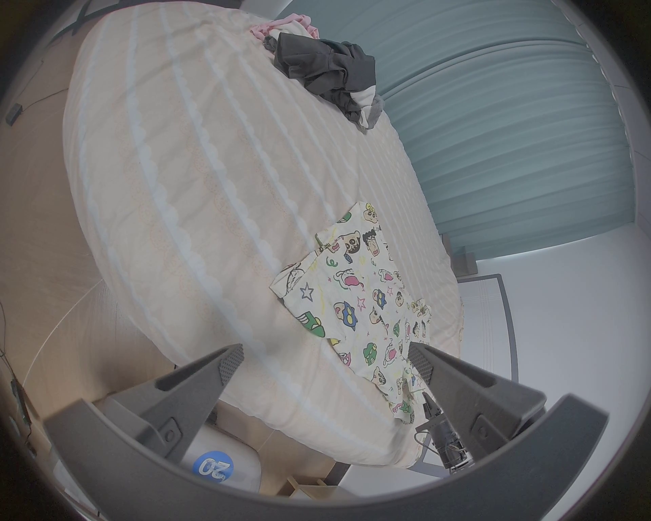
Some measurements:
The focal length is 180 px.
- Do you think the point at (211, 305) or the point at (283, 407) is closer to the camera? Tell me briefly.
- It's the point at (211, 305).
- So how far away from us is the point at (315, 229) in this picture (m)? Tell me briefly.
- 0.282m.
- How far off is the point at (205, 261) from whoever took this picture (m)? Tell me briefly.
- Roughly 0.160m from the viewpoint.
- Find the distance between the point at (353, 232) and the camera. Answer in m. Tell me briefly.
- Maybe 0.319m.
- Estimate, in the real 3D scene, the distance from the point at (315, 229) to the point at (201, 167). Answer in m. Tell me briefly.
- Estimated: 0.183m.
- How far back from the lens is the point at (201, 167) (m)? Tell me briefly.
- I'd estimate 0.164m.
- How far do you reckon the point at (394, 228) is from the point at (205, 261) (m)? Tell me briefly.
- 0.522m
